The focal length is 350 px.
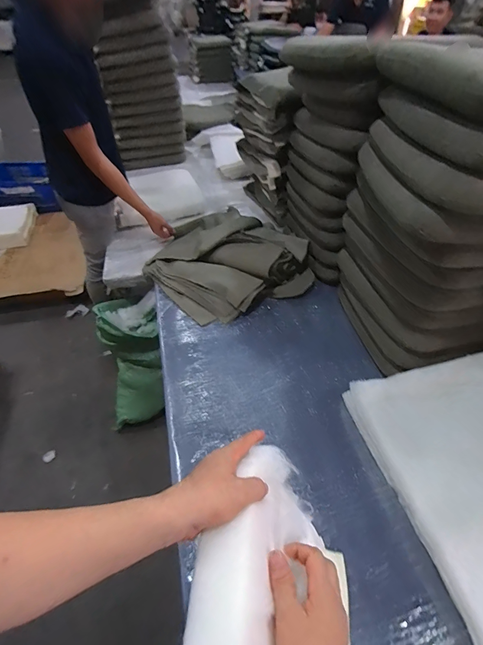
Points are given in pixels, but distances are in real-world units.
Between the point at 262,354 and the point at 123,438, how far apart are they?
87.1 centimetres

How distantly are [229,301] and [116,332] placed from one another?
0.504m

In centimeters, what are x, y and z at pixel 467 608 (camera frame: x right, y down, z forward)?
(37.2, 47.1, 57.0)

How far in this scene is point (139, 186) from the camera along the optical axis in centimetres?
189.1

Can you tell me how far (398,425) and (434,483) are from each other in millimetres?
132

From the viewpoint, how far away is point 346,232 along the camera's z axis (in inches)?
41.88

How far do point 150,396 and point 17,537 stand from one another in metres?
1.215

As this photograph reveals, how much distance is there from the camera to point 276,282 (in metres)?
1.211

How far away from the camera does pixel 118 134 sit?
6.658 feet

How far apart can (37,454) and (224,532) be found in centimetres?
145.3

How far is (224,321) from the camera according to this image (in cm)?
112.8

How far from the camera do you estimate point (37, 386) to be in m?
1.815

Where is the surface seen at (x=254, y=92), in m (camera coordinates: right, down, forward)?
(0.053, -0.947, 1.427)

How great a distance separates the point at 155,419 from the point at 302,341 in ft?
2.864

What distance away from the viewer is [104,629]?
1.633 ft

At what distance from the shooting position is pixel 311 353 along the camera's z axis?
3.372ft

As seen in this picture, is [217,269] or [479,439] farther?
[217,269]

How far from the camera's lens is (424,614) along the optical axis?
60.3cm

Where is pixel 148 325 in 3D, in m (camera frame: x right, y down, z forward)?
(-0.388, 0.012, 1.442)

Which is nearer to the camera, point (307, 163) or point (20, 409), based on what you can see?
point (307, 163)

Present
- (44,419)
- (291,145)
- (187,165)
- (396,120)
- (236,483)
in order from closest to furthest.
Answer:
(236,483) < (396,120) < (291,145) < (44,419) < (187,165)

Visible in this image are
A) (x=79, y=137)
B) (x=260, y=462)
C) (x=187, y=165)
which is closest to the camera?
(x=260, y=462)
